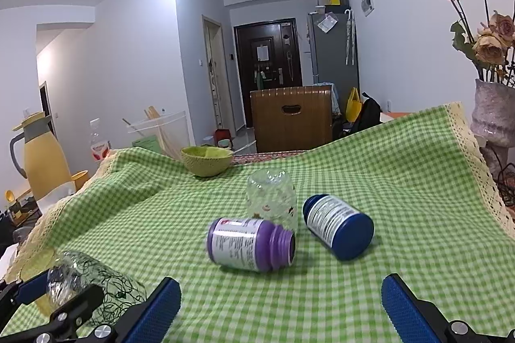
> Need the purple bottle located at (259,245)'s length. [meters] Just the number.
0.104
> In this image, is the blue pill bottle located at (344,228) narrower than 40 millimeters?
No.
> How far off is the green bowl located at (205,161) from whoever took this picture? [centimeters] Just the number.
55.1
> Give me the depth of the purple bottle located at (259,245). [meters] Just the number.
0.270
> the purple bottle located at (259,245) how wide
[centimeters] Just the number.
6.0
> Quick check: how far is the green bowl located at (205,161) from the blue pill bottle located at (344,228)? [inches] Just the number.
15.4
